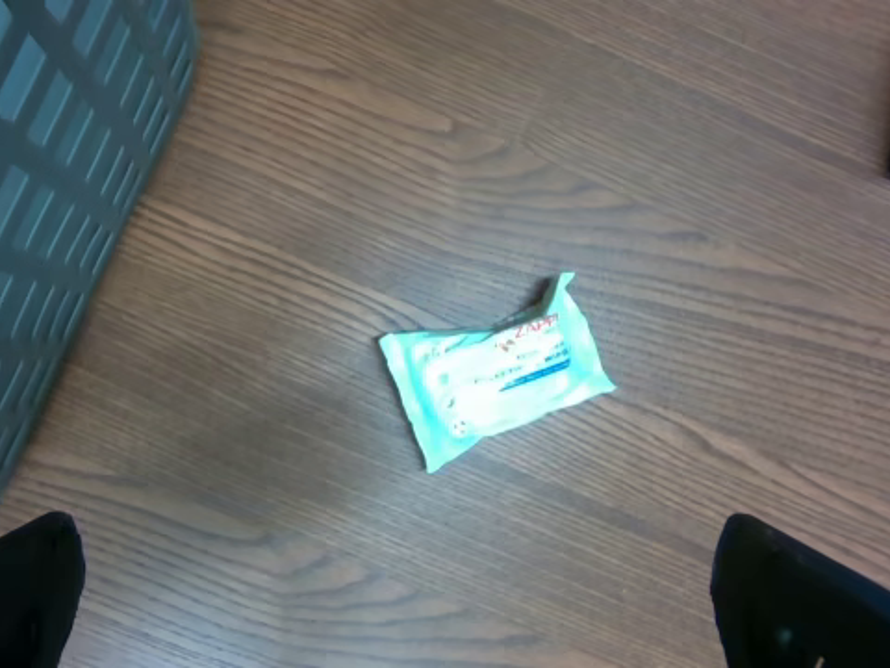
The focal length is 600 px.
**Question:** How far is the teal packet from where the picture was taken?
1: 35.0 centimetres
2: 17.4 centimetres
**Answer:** 1

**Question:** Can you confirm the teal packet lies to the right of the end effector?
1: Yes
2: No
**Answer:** 1

